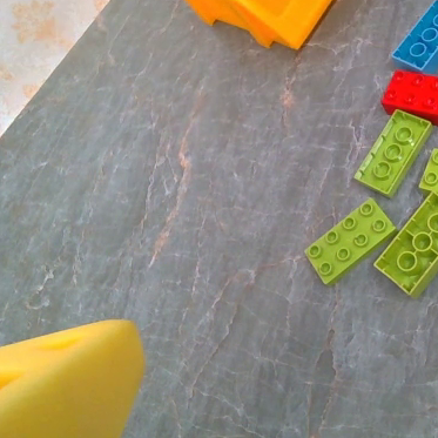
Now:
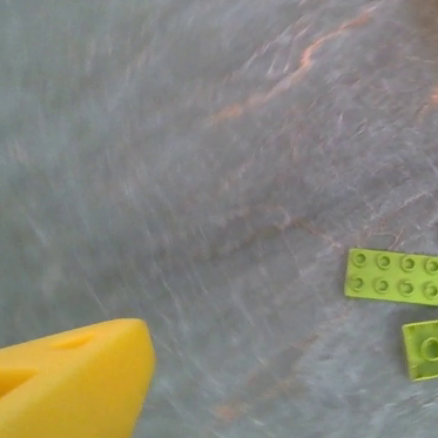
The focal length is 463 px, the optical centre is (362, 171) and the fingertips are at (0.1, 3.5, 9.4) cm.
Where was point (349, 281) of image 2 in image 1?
[320, 272]
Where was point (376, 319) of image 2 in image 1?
[363, 281]
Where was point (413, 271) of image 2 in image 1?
[357, 224]
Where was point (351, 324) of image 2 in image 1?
[349, 300]
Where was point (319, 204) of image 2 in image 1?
[265, 243]
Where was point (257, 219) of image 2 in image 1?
[231, 291]
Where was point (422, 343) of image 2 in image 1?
[397, 263]
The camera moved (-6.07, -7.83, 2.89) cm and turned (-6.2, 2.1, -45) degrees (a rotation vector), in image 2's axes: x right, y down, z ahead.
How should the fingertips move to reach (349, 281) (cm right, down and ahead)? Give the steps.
Same point in image 1: (320, 272)
Lens distortion: small
Corrected for the turn = (320, 272) rotated by (6.2, -2.1, 45) degrees = (265, 161)
Shift in y = 161 − 281 = -120 px
Pixels from centre = 161 − 171 = -10 px
Depth = (focal length × move down − pixels from centre × move ahead) ÷ shift = (463 × (-7.83) − (-10) × 2.89) ÷ (-120) = (-3625.29 − (-28.9)) ÷ (-120) = -3596.39 ÷ (-120) = 30.0 cm
Right of the camera = (x − centre x) × depth ÷ focal length = (349 − 362) × 30.0 ÷ 463 = -0.8 cm
Down from the camera = (y − centre y) × depth ÷ focal length = (281 − 171) × 30.0 ÷ 463 = 7.1 cm
From the fingertips = (right, down, depth) − fingertips = (-0.8, 7.1, 30.0) − (0.1, 3.5, 9.4) = (-0.9, 3.6, 20.6) cm
Would closing now pinch that exact spot? no
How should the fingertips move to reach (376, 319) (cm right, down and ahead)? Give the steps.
Same point in image 1: (363, 281)
Lens distortion: small
Corrected for the turn = (363, 281) rotated by (6.2, -2.1, 45) degrees = (289, 197)
Shift in y = 197 − 319 = -122 px
Pixels from centre = 197 − 171 = 26 px
Depth = (focal length × move down − pixels from centre × move ahead) ÷ shift = (463 × (-7.83) − 26 × 2.89) ÷ (-122) = (-3625.29 − 75.14) ÷ (-122) = -3700.43 ÷ (-122) = 30.3 cm
Right of the camera = (x − centre x) × depth ÷ focal length = (376 − 362) × 30.3 ÷ 463 = 0.9 cm
Down from the camera = (y − centre y) × depth ÷ focal length = (319 − 171) × 30.3 ÷ 463 = 9.7 cm
From the fingertips = (right, down, depth) − fingertips = (0.9, 9.7, 30.3) − (0.1, 3.5, 9.4) = (0.8, 6.2, 20.9) cm
Would closing now pinch that exact spot? no
